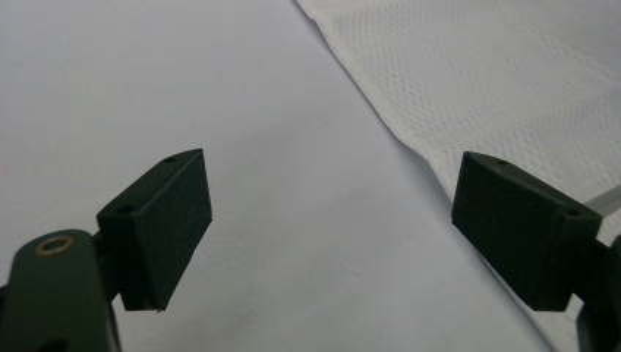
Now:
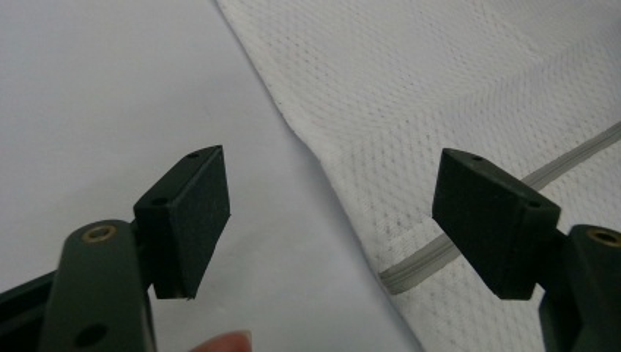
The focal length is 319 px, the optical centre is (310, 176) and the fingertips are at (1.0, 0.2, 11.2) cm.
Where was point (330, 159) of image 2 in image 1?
[437, 161]
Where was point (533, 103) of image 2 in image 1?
[616, 122]
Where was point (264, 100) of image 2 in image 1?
[372, 117]
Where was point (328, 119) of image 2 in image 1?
[428, 132]
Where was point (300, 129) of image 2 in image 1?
[407, 139]
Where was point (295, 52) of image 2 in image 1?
[393, 81]
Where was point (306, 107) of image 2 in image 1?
[408, 124]
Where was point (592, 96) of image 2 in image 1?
out of view
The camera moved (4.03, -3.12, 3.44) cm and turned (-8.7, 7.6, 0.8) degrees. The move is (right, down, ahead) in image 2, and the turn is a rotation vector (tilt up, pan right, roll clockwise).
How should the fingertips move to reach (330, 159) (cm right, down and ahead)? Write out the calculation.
In image 1: (437, 161)
Lens distortion: small
Without the rotation = (437, 161) rotated by (8.7, -7.6, -0.8) degrees = (391, 112)
Parallax in x = 391 − 330 = 61 px
Pixels from centre = 391 − 310 = 81 px
Depth = (focal length × move right − pixels from centre × move ahead) / parallax = (319 × 4.03 − 81 × 3.44) / 61 = (1285.57 − 278.64) / 61 = 1006.93 / 61 = 16.5 cm
Right of the camera = (x − centre x) × depth / focal length = (330 − 310) × 16.5 / 319 = 1.0 cm
Down from the camera = (y − centre y) × depth / focal length = (159 − 176) × 16.5 / 319 = -0.9 cm
Offset = (right, down, depth) − fingertips = (1.0, -0.9, 16.5) − (1.0, 0.2, 11.2) = (0.0, -1.1, 5.3) cm
Between the fingers? no
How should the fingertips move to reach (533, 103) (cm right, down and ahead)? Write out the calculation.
In image 1: (616, 122)
Lens distortion: small
Without the rotation = (616, 122) rotated by (8.7, -7.6, -0.8) degrees = (552, 75)
Parallax in y = 75 − 103 = -28 px
Pixels from centre = 75 − 176 = -101 px
Depth = (focal length × move down − pixels from centre × move ahead) / parallax = (319 × (-3.12) − (-101) × 3.44) / (-28) = (-995.28 − (-347.44)) / (-28) = -647.84 / (-28) = 23.1 cm
Right of the camera ≈ 16.4 cm
Down from the camera ≈ -5.3 cm
Offset = (right, down, depth) − fingertips = (16.4, -5.3, 23.1) − (1.0, 0.2, 11.2) = (15.4, -5.5, 11.9) cm
Between the fingers? no
